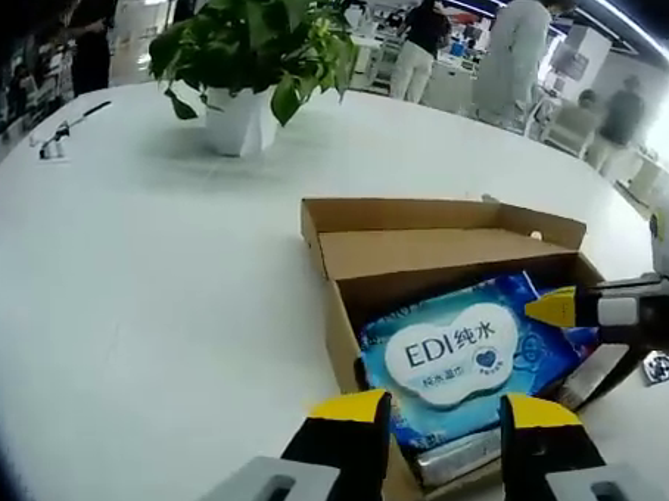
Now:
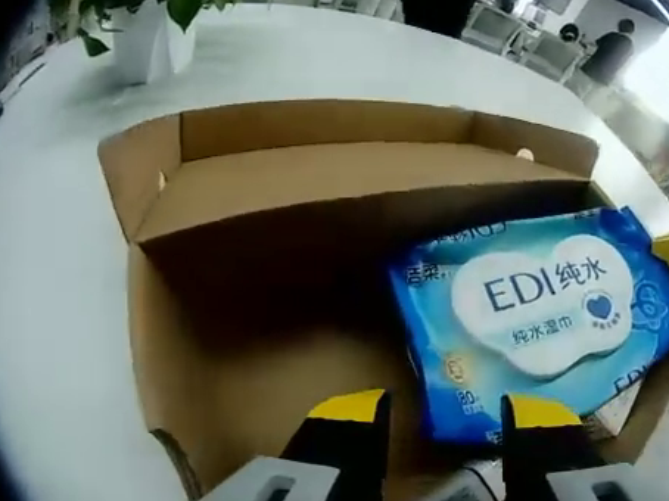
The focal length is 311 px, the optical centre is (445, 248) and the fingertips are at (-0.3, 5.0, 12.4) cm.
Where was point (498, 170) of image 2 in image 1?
[512, 249]
